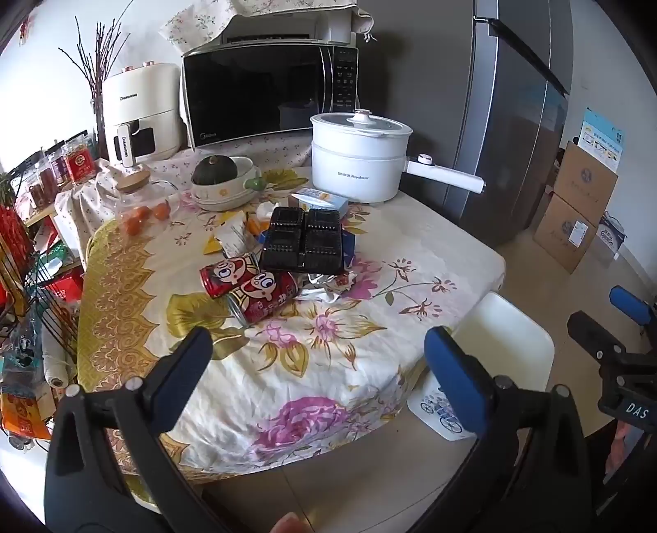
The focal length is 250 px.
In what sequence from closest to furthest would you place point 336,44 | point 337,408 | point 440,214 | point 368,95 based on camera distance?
1. point 337,408
2. point 336,44
3. point 440,214
4. point 368,95

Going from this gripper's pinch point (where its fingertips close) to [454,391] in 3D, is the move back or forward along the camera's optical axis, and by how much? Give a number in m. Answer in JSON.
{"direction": "back", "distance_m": 0.056}

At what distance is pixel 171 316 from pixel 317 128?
0.447 meters

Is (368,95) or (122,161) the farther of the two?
(368,95)

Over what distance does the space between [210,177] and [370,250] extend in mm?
353

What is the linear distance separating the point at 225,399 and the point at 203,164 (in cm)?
45.9

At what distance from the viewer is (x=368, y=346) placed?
0.955 ft

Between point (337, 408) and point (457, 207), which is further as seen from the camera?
point (457, 207)

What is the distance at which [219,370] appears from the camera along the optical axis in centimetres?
26.4

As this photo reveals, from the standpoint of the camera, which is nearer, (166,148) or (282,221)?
(282,221)

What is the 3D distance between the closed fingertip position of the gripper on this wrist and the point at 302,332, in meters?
0.189

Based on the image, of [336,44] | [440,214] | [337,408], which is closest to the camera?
[337,408]

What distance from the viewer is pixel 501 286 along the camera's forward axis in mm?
428

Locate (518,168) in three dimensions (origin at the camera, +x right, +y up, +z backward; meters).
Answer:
(0.666, 0.297, -0.602)

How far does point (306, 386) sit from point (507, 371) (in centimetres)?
49.9

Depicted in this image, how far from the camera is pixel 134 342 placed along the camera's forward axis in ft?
0.897

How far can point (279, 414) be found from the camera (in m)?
0.233

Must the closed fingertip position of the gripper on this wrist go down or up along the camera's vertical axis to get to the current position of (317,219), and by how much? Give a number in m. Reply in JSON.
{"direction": "up", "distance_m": 0.090}

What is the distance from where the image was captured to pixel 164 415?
6.2 cm

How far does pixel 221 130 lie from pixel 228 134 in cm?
2.2

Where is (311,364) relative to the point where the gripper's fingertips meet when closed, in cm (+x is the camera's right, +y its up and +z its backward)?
(-0.6, -9.1, -14.9)

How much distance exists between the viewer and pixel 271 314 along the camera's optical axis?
1.092 ft

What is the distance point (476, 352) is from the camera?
1.606 ft

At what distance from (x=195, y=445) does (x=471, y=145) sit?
760mm

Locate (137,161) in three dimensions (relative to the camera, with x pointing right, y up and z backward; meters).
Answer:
(-0.481, 0.259, -0.513)

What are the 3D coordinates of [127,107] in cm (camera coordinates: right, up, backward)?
(-48.7, 38.6, -41.8)

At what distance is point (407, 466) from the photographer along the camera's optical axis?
380mm
